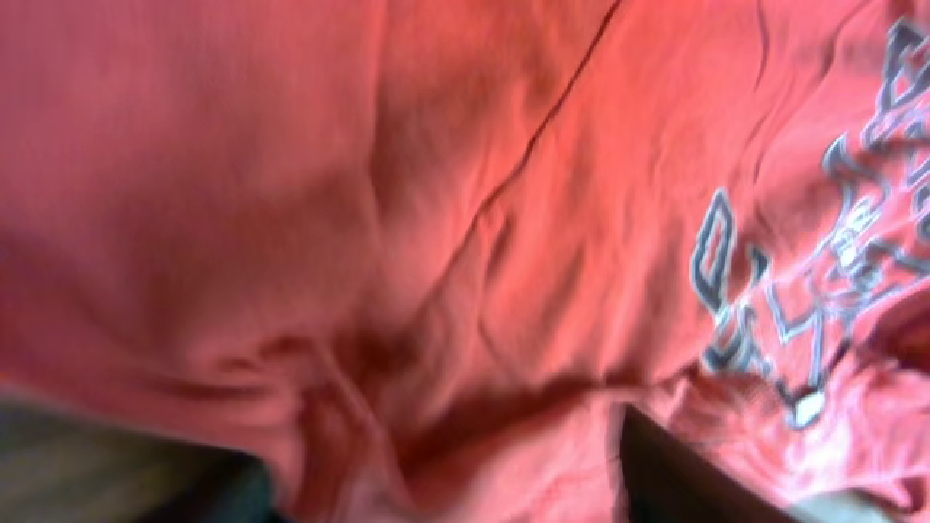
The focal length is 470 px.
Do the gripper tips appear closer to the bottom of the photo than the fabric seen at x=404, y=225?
yes

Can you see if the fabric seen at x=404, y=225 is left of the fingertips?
yes

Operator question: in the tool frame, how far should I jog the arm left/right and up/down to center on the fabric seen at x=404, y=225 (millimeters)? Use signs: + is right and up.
[-13, 33]

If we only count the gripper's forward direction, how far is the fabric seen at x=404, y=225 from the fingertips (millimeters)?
29

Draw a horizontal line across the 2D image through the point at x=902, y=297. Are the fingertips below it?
yes

